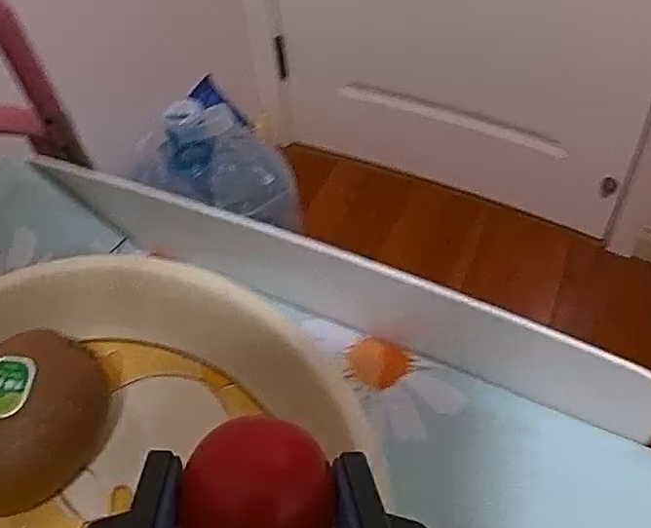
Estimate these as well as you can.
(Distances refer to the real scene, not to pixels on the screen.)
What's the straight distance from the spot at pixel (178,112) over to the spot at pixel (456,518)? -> about 69.1cm
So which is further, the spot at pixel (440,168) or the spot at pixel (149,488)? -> the spot at pixel (440,168)
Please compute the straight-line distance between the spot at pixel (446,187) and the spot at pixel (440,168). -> about 5.4cm
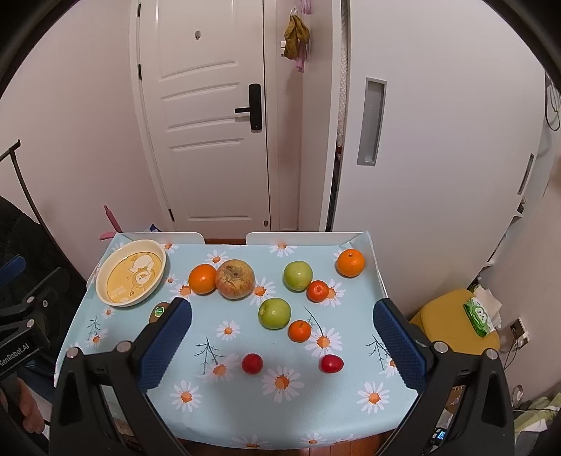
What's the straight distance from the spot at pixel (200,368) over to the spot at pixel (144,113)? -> about 138.9cm
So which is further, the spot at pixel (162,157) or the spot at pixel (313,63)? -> the spot at pixel (162,157)
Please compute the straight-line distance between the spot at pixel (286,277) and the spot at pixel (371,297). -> about 16.8cm
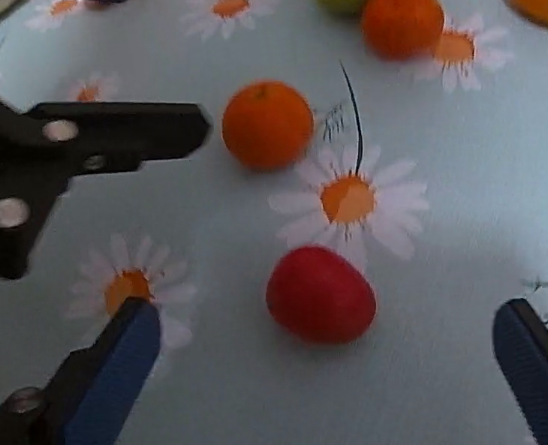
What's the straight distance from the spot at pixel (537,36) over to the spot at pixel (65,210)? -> about 25.4cm
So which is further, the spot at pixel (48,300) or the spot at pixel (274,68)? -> the spot at pixel (274,68)
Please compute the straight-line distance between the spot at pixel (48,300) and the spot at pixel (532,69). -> about 24.9cm
